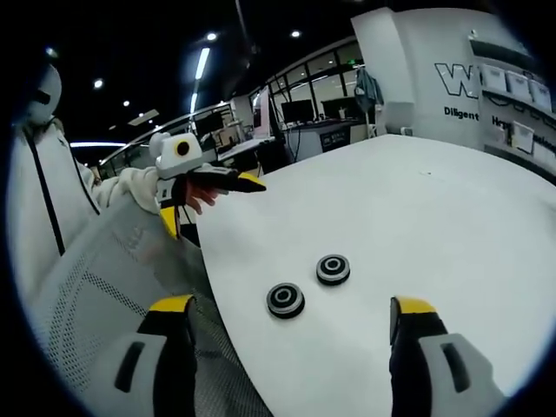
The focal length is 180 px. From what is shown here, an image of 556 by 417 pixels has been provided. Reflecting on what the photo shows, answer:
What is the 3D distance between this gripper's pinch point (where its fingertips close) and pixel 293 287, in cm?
8.3

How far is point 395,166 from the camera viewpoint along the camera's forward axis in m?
0.496

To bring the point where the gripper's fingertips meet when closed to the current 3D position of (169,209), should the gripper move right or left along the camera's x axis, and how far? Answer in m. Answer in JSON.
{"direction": "left", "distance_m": 0.156}

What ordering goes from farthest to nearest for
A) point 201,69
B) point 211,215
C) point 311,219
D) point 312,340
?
1. point 201,69
2. point 211,215
3. point 311,219
4. point 312,340

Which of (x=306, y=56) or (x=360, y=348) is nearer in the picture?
(x=360, y=348)

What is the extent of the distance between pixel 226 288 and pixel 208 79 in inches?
176.95

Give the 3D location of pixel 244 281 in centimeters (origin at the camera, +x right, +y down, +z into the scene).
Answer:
(-6.3, 9.9, 25.4)

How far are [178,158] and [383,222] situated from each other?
35.5 centimetres

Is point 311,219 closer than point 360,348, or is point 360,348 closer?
point 360,348

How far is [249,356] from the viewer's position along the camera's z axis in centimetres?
15.0

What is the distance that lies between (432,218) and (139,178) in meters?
0.553

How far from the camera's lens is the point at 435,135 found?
878 millimetres

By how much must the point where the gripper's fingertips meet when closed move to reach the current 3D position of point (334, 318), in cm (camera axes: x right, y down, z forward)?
(4.8, 5.2, 4.8)

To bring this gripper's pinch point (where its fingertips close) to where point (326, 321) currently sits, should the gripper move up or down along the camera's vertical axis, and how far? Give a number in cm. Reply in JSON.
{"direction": "down", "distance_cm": 5.5}

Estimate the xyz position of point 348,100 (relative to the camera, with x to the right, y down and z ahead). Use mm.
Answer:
(963, -1786, 2390)

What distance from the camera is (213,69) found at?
269.1 centimetres

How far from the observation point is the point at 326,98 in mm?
3408

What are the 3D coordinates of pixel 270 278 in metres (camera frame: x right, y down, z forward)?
(-0.024, 0.091, 0.248)

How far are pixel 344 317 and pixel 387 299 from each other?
5.5 centimetres

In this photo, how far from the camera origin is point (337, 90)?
309.2cm

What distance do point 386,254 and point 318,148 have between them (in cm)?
212.7

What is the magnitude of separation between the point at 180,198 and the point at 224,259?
0.133 m

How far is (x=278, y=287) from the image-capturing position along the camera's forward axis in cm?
21.1

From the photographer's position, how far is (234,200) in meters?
0.538

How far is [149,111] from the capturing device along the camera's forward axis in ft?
10.387

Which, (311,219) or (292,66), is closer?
(311,219)

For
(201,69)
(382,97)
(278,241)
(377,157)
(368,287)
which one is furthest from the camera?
(201,69)
